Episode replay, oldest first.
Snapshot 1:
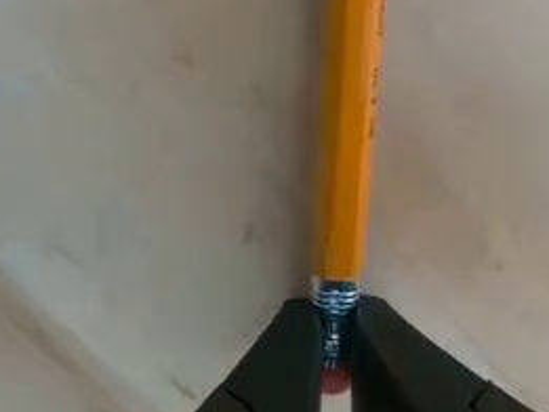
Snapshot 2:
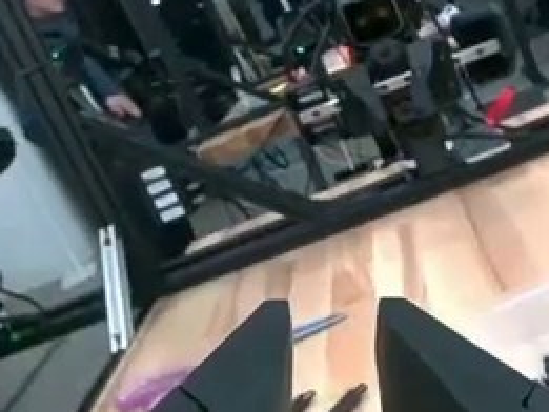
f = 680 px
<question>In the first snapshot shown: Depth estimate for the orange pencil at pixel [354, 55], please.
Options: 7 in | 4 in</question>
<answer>4 in</answer>
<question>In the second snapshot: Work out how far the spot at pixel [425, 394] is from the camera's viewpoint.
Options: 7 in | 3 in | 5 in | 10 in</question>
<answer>3 in</answer>
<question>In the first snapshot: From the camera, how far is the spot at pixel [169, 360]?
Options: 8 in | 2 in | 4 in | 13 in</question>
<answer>4 in</answer>
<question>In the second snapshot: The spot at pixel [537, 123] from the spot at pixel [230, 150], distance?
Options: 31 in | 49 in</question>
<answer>49 in</answer>
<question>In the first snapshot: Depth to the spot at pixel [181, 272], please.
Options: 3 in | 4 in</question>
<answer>4 in</answer>
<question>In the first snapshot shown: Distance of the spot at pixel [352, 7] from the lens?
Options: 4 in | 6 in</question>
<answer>4 in</answer>
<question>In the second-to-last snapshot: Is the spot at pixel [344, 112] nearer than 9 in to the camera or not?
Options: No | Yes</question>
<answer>Yes</answer>
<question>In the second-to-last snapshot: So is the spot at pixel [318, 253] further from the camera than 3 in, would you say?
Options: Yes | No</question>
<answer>Yes</answer>
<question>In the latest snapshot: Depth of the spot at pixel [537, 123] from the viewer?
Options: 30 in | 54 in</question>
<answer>30 in</answer>
